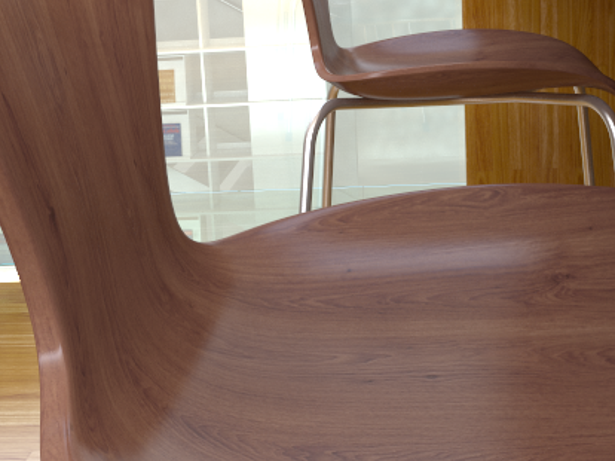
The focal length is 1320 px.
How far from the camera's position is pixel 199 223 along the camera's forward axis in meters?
2.09

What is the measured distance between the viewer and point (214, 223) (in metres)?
2.09

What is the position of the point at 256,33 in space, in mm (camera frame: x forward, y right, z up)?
(2027, -79, 303)

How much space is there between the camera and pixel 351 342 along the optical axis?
54 cm

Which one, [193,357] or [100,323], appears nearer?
[100,323]

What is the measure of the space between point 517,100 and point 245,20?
2.37 feet

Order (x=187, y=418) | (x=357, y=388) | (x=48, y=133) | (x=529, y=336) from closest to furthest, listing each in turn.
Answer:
(x=48, y=133) → (x=187, y=418) → (x=357, y=388) → (x=529, y=336)

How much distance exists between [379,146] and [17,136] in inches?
67.0

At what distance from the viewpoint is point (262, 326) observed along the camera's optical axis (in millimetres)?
548

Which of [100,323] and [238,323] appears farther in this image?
[238,323]

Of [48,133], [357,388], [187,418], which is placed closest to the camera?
[48,133]

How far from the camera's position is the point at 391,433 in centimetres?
44

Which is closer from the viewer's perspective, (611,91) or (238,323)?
(238,323)

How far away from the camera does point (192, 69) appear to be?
6.69ft

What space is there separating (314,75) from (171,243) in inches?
59.6

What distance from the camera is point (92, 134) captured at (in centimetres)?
47

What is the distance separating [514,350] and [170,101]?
62.0 inches

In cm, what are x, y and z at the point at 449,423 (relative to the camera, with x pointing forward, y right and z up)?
(45, 5, -7)

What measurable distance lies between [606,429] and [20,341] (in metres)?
1.47

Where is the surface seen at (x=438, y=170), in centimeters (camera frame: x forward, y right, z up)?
(207, 20, 9)

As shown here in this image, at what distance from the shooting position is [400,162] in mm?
2068

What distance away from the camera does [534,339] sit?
53 cm

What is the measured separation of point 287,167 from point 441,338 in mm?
1541
